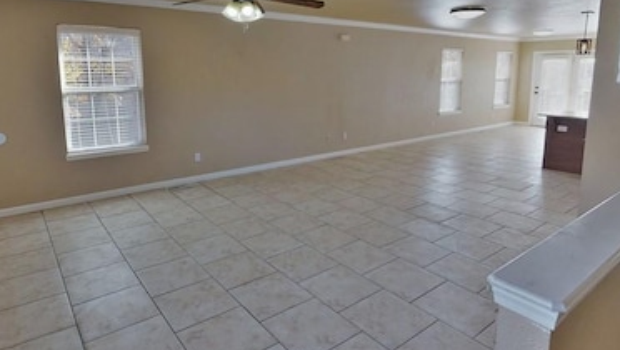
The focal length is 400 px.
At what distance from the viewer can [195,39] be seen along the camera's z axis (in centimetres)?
497

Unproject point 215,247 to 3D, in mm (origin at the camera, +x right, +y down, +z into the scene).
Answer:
(-811, 597, 3558)

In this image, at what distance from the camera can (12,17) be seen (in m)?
3.82

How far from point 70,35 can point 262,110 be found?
2572mm

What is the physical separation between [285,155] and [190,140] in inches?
62.4

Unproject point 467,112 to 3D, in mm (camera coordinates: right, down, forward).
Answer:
(3697, -1516, 9351)

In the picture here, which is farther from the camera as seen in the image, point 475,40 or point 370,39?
point 475,40

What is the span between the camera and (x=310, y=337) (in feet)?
8.06

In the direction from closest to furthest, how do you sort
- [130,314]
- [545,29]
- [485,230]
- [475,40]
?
[130,314] < [485,230] < [545,29] < [475,40]

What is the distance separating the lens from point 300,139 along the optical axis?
641cm

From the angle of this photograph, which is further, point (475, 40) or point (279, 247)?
point (475, 40)

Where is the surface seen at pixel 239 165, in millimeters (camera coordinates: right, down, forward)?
(-1022, -167, 5816)

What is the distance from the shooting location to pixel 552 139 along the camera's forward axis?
618cm

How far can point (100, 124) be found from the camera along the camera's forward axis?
15.1 feet

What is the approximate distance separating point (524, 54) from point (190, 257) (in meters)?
10.1

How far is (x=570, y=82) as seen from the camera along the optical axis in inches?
376

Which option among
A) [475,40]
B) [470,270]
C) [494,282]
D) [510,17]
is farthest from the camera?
[475,40]

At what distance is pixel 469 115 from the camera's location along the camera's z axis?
30.9 ft

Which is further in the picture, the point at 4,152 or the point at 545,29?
the point at 545,29

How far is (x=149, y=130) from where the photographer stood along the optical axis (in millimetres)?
4885

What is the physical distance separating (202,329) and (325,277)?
954mm

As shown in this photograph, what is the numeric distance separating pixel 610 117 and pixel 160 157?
186 inches

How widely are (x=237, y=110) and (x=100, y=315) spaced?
3.44m
